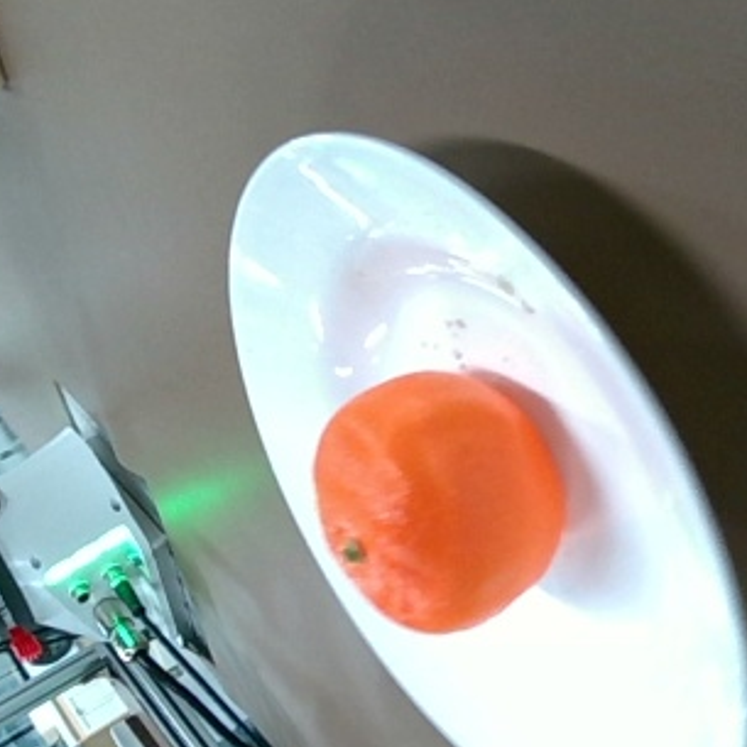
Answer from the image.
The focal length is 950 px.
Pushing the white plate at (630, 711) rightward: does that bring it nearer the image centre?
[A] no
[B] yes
[A]

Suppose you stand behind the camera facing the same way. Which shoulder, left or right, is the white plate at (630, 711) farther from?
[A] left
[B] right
[A]

